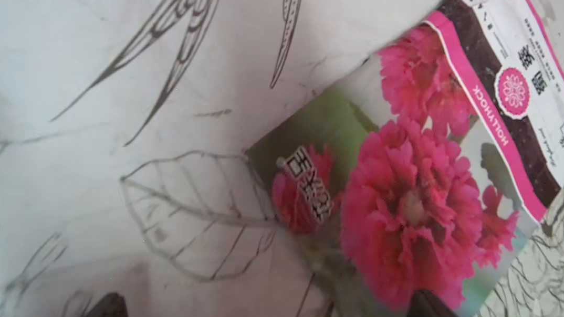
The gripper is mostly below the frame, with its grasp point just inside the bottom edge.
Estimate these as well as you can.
The hollyhock packet sits 8.7cm from the gripper's fingertips.
